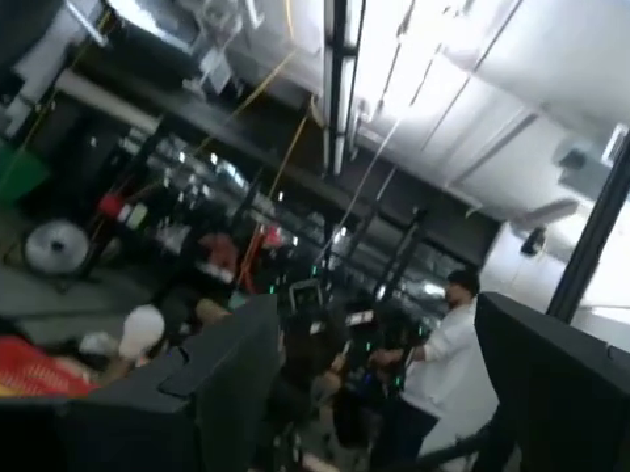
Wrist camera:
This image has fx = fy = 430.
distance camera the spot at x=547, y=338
0.07 meters

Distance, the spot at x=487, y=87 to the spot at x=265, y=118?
2.70 meters

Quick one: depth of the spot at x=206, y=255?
4.30 meters

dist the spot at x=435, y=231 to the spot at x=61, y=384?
4.67 meters

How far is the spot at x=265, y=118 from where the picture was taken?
4.98 meters

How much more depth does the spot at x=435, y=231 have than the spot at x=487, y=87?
1.90 meters

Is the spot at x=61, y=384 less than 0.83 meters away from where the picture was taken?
yep

